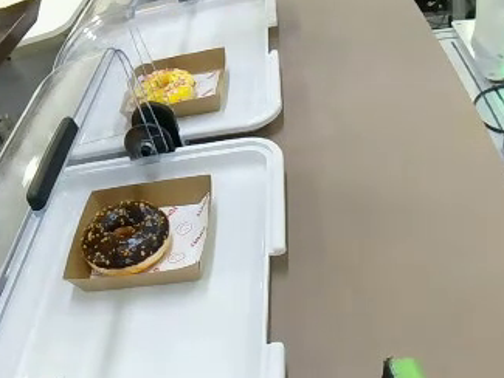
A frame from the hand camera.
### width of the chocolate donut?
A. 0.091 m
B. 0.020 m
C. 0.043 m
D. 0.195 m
A

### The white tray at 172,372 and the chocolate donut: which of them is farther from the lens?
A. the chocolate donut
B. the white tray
A

